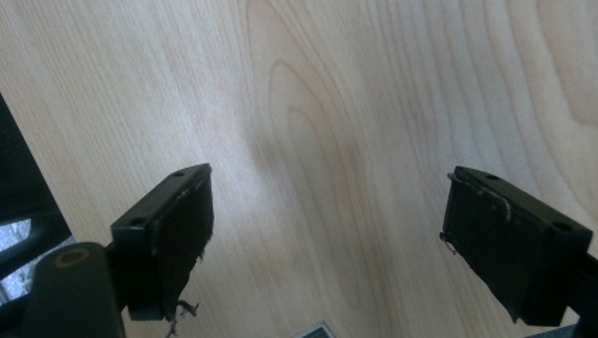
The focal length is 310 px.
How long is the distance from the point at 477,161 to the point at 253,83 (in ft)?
0.36

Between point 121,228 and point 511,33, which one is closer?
point 121,228

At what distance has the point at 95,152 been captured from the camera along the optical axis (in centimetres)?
14.6

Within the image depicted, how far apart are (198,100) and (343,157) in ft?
0.24

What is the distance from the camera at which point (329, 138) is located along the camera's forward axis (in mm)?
143

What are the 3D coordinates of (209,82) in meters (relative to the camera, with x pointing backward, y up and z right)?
(-0.139, 0.039, -0.041)

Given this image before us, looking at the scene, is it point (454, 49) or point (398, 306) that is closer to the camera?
point (454, 49)

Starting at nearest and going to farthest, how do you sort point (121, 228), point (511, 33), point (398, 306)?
1. point (121, 228)
2. point (511, 33)
3. point (398, 306)

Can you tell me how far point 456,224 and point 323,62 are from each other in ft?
0.28

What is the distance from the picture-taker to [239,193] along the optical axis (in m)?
0.15

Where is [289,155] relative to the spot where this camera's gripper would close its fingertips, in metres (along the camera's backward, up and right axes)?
(-0.032, 0.013, -0.013)

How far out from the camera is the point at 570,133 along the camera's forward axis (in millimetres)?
140

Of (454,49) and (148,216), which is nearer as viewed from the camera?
(148,216)

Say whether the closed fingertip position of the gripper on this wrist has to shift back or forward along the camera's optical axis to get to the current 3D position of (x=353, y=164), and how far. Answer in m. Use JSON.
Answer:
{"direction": "forward", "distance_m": 0.033}

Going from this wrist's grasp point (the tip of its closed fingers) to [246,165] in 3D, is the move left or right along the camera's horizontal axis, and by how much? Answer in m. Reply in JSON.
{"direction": "left", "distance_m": 0.034}

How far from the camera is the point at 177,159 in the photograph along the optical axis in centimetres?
14.6

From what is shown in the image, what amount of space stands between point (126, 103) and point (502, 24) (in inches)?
6.78

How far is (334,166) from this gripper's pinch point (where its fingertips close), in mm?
35

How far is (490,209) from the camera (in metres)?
0.08

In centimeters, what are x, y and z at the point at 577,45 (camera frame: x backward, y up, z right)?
(-13.3, 5.4, 12.2)

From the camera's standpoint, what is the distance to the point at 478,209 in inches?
3.33

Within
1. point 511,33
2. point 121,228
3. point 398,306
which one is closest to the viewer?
point 121,228

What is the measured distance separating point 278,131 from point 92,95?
0.289 ft

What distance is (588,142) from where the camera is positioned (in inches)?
5.52

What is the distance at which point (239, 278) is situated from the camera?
15.6 centimetres

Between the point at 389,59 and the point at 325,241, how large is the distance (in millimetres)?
91

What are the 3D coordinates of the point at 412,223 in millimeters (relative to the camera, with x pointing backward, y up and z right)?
(-150, -27, 56)
